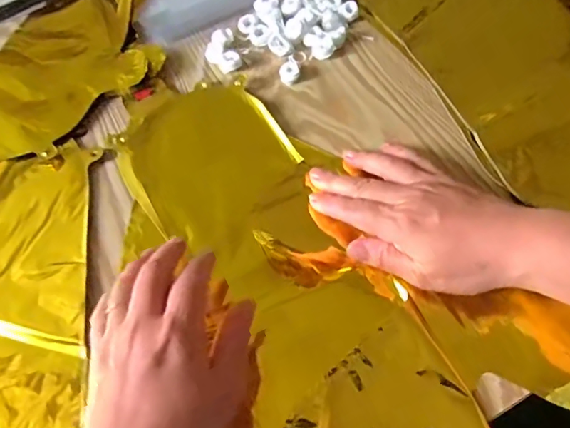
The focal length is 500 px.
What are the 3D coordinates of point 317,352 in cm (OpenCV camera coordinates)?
(2.2, 9.3, 33.1)

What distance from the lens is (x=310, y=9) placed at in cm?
48.6

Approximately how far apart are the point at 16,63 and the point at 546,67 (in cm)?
49.3

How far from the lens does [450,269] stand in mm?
305

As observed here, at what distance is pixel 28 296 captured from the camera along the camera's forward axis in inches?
14.32

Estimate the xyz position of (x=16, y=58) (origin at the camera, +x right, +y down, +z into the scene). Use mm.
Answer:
(-261, -151, 495)

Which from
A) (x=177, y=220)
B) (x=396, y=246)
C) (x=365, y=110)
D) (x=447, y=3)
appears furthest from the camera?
(x=447, y=3)

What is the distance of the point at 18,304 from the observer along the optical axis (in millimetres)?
362

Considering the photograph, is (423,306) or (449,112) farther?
(449,112)

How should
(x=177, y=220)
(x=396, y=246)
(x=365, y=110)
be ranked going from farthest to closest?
(x=365, y=110) → (x=177, y=220) → (x=396, y=246)

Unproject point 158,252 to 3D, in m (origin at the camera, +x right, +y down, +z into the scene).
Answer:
(-0.081, 0.024, 0.321)

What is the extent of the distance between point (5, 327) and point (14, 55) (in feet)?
0.929

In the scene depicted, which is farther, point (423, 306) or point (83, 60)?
point (83, 60)

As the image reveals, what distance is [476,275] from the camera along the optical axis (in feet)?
0.977

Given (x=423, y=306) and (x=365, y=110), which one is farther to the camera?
(x=365, y=110)

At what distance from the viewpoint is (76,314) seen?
1.152 feet

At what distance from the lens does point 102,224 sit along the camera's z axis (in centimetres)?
39.3

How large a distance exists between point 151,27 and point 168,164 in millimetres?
169

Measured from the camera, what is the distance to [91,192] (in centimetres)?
40.9

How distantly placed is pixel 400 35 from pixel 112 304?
351 millimetres

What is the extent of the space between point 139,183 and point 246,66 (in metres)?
0.150

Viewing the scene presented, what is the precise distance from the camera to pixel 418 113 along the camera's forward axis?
1.378 ft

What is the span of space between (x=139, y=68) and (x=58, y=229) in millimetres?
172
